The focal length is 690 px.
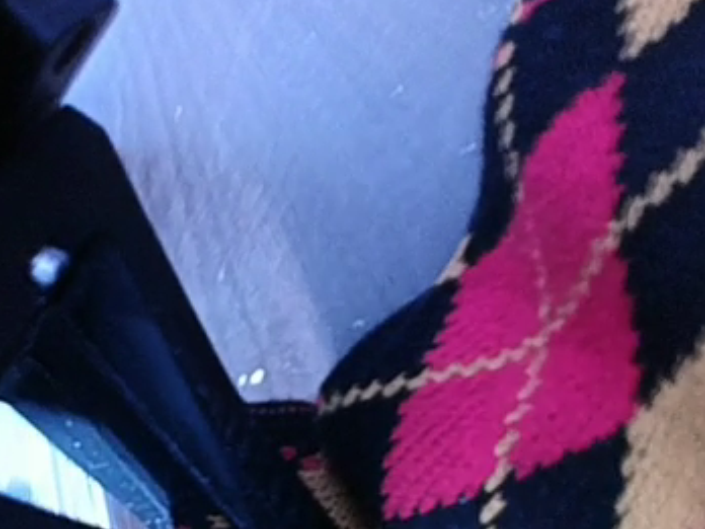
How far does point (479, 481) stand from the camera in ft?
0.25

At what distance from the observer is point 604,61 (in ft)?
0.26

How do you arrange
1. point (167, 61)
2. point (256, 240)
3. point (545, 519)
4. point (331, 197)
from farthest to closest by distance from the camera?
point (167, 61)
point (256, 240)
point (331, 197)
point (545, 519)

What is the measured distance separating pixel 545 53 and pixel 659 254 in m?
0.04

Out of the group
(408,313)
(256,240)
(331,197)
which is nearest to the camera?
(408,313)

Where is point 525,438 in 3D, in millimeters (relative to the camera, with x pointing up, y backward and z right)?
(-19, -74, 20)

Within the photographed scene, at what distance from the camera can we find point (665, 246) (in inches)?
2.65

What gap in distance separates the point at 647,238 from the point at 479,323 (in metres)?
0.03

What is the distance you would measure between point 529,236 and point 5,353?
0.06 meters

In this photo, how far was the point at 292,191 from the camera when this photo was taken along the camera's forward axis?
0.14 m

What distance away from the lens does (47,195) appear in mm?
75

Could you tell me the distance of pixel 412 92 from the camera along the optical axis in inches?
4.56

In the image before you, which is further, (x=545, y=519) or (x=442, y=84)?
(x=442, y=84)

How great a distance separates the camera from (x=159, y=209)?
21.7 centimetres

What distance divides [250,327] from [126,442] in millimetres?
64

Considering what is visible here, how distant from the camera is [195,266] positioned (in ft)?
0.61

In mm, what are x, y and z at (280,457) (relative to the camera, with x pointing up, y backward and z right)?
(-26, -92, -10)

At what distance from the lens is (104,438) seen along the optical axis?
94mm

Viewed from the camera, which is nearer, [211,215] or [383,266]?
[383,266]

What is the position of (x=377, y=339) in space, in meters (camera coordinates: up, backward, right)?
(-0.011, -0.101, 0.004)

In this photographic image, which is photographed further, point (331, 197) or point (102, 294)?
point (331, 197)

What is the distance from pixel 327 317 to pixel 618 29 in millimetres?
74

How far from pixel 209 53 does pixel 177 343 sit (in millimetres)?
137
